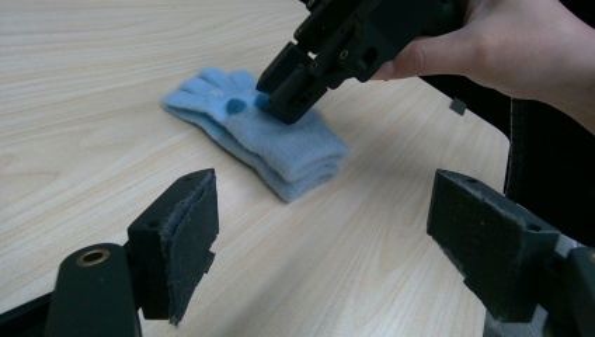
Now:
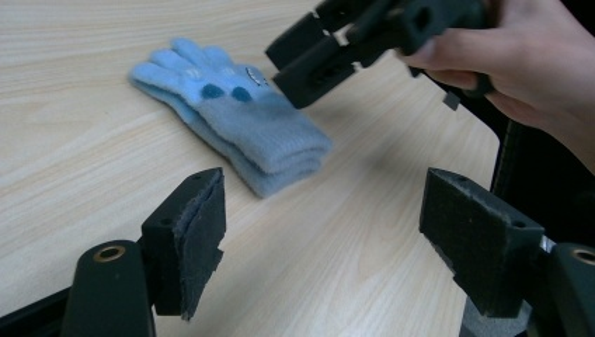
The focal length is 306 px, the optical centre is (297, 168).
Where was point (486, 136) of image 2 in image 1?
[495, 139]
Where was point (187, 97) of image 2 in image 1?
[213, 114]
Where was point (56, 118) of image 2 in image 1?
[104, 141]
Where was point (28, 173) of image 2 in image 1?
[86, 188]
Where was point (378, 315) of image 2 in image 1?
[403, 305]
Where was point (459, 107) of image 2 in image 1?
[466, 112]
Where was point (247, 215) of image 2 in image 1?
[274, 218]
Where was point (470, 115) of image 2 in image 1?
[478, 119]
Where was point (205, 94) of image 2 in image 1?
[229, 110]
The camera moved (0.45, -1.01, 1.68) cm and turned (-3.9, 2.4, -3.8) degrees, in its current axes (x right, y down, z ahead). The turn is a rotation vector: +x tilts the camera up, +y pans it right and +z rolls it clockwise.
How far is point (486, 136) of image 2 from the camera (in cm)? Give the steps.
Match in image 1: (495, 139)
Lens distortion: small
Corrected for the turn = (495, 139) rotated by (3.9, -2.4, 3.8) degrees = (481, 131)
Parallax in x = 481 − 486 = -5 px, too small to triangulate
Estimated depth ≈ 39.6 cm
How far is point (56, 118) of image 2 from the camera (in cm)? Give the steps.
Match in image 1: (104, 141)
Lens distortion: small
Corrected for the turn = (104, 141) rotated by (3.9, -2.4, 3.8) degrees = (87, 105)
Parallax in x = 87 − 56 = 31 px
Pixels from centre = 87 − 297 = -210 px
Depth = (focal length × move right − pixels from centre × move ahead) ÷ parallax = (306 × 0.45 − (-210) × 1.68) ÷ 31 = (137.7 − (-352.8)) ÷ 31 = 490.5 ÷ 31 = 15.8 cm
